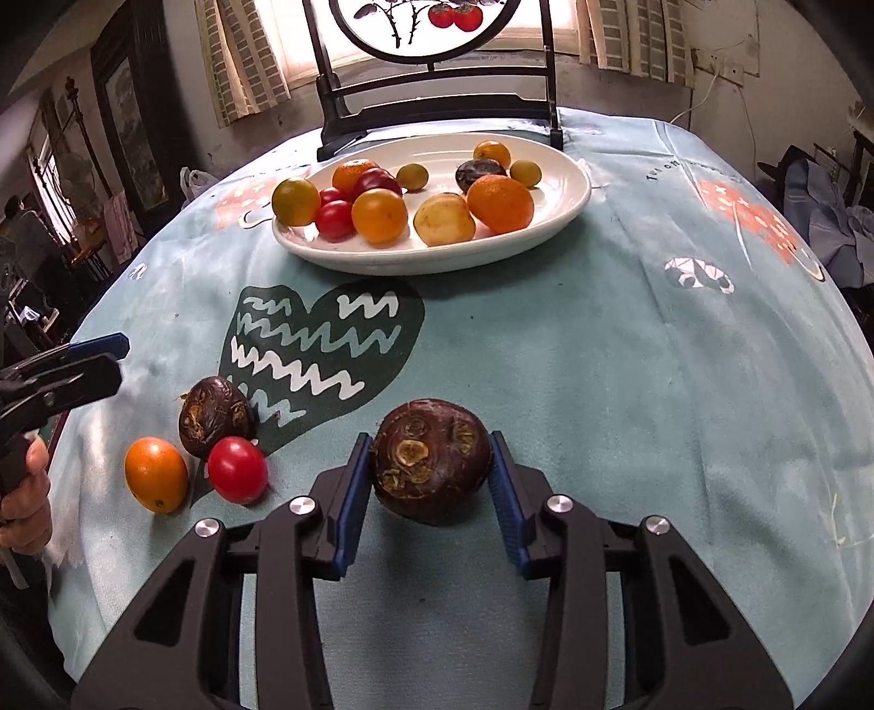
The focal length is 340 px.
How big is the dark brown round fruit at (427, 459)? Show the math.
Actual size ≈ 4.0 cm
Edge pixels: (374, 440), (483, 480)
Size in the image = sqrt((483 - 374)^2 + (480 - 440)^2) = 116 px
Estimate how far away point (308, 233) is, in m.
0.241
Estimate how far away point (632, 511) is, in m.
0.101
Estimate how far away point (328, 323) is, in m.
0.191
